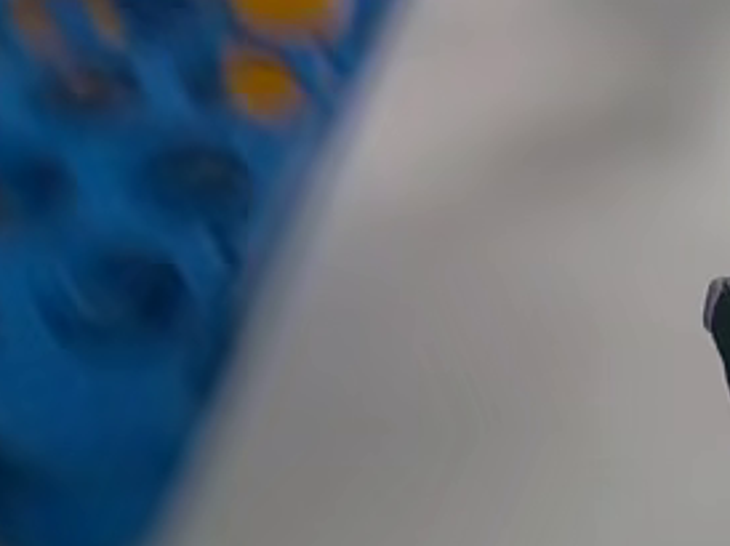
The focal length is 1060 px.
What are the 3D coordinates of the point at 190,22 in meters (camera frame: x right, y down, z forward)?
(-0.043, -0.062, 0.252)

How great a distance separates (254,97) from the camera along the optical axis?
239mm

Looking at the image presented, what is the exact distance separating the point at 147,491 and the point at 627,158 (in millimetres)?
170

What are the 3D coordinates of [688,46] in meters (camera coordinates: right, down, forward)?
(0.104, -0.073, 0.346)

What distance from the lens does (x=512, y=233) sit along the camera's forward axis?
0.28 meters

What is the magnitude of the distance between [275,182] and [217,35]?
44mm

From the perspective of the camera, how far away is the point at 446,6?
34.0cm

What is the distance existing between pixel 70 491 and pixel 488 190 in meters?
0.14

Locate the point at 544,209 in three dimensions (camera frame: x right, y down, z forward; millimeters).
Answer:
(48, -17, 286)

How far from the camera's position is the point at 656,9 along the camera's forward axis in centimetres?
35.8

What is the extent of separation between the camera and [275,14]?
0.25 metres

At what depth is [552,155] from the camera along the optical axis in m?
0.30

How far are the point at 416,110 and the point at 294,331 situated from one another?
9.1 cm

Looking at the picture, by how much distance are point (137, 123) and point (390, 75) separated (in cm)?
10.8

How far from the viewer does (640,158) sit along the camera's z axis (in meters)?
0.31

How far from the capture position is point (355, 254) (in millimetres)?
266

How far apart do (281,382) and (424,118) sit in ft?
0.34

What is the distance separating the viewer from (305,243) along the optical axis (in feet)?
0.87
